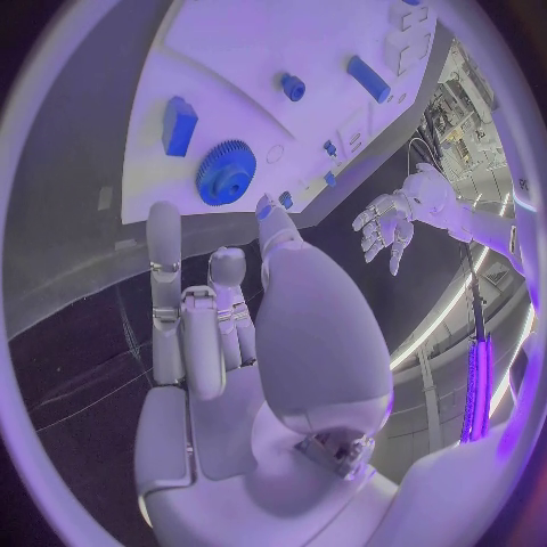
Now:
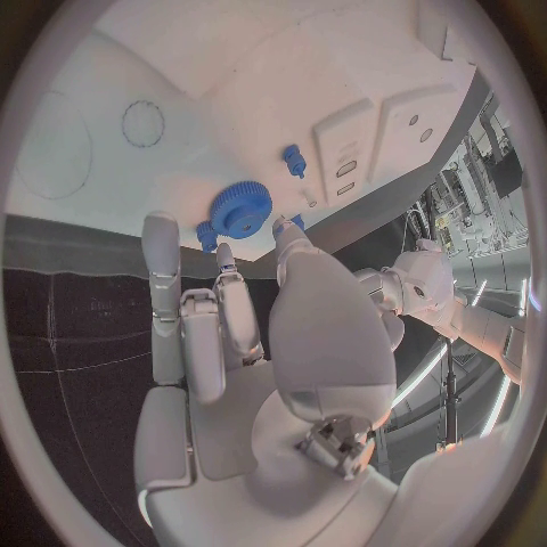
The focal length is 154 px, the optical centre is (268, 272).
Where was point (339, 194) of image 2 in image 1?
[352, 151]
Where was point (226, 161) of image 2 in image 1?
[300, 158]
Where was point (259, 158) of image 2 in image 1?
[313, 152]
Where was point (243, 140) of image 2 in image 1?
[308, 148]
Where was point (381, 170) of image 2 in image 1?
[376, 128]
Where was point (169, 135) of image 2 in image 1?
[281, 155]
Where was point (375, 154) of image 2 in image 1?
[370, 123]
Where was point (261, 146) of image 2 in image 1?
[315, 147]
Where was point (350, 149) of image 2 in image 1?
[355, 130]
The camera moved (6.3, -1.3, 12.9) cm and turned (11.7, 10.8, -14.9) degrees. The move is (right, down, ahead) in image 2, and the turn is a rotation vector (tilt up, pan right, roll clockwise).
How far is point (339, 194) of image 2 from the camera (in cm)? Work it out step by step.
In image 1: (352, 151)
Lens distortion: too large to triangulate
Depth ≈ 17.7 cm
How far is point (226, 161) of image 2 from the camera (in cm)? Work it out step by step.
In image 1: (300, 158)
Lens distortion: too large to triangulate
Depth ≈ 9.8 cm
